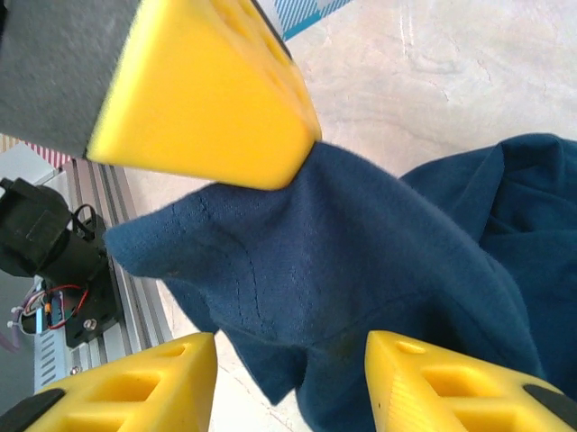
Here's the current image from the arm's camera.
Q: How far sideways must you move the gripper to be aligned with the blue cloth located at <303, 306>? (Unit: cm) Positive means right.
A: 0.3
Q: From this vantage point, how far off is the blue cloth located at <303, 306>? (Unit: cm)
A: 8.3
Q: Which one, up or down in the camera frame, makes the tool point straight at the blue cloth located at <303, 306>?
A: up
